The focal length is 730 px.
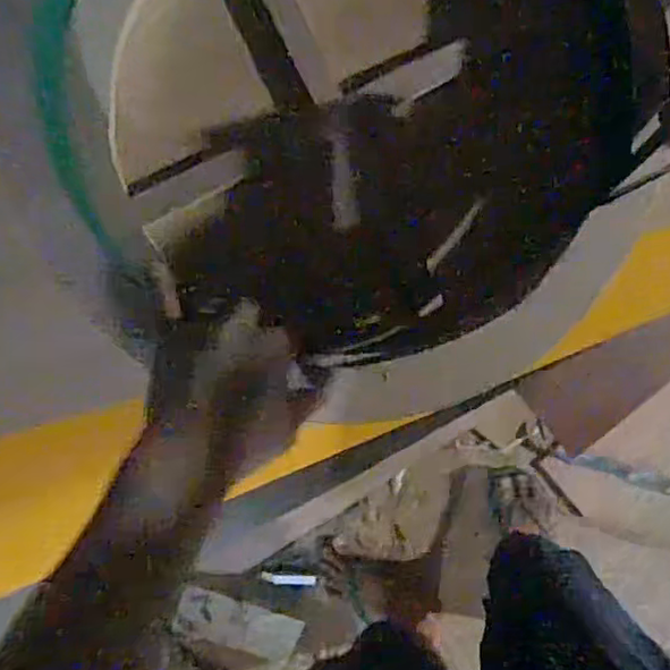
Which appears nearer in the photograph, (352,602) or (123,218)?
(123,218)

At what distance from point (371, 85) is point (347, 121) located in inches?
1.32

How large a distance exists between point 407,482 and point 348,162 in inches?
34.51

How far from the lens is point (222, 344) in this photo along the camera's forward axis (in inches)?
17.37

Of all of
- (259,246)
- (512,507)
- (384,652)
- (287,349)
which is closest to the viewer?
(287,349)

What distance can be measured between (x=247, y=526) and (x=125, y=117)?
0.930 meters

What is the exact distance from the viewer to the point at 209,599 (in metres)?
1.358

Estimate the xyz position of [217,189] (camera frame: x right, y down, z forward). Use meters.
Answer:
(-0.090, -0.113, 0.589)

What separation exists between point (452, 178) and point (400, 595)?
0.966 metres

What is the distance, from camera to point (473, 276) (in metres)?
0.566

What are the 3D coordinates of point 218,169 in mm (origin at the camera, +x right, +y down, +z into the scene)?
(-90, -129, 592)

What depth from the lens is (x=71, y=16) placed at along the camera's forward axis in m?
0.581

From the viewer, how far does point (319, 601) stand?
1.340 m

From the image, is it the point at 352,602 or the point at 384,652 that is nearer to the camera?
the point at 384,652

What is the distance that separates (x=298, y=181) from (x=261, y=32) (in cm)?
11.8

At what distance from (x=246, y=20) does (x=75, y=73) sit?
135 millimetres

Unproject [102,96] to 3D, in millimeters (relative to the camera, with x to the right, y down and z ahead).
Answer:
(-175, -181, 588)

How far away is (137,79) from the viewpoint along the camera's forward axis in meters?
0.590

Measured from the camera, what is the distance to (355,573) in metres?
1.340

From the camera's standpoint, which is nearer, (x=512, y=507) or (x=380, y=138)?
(x=380, y=138)

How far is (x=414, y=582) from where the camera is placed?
52.29 inches

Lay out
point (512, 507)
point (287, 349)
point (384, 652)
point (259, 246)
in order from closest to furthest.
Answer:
point (287, 349) < point (259, 246) < point (384, 652) < point (512, 507)

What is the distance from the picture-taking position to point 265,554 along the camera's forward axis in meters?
1.362
